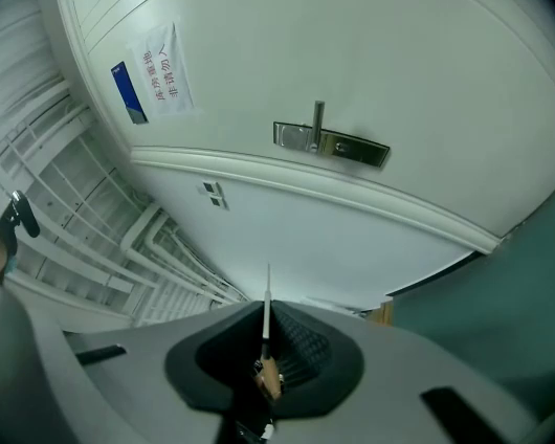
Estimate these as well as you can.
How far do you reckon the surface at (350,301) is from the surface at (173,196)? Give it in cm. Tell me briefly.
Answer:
Around 207 cm, point to point.
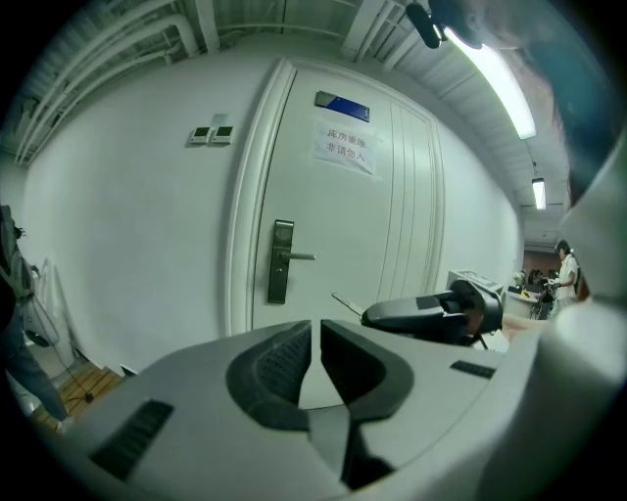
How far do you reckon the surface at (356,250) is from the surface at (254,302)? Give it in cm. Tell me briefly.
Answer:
Around 47 cm, point to point.
